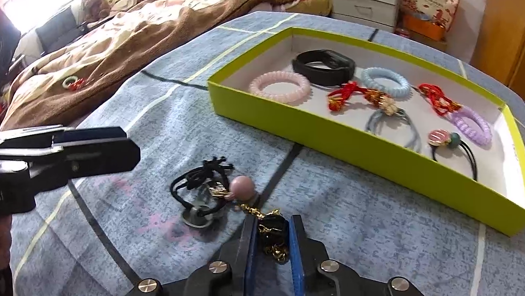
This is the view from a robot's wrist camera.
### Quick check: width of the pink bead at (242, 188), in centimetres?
1.6 centimetres

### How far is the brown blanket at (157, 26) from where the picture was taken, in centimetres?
61.8 centimetres

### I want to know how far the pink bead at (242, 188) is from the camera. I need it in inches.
5.4 inches

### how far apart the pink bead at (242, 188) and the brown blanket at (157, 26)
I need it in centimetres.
78.5 centimetres

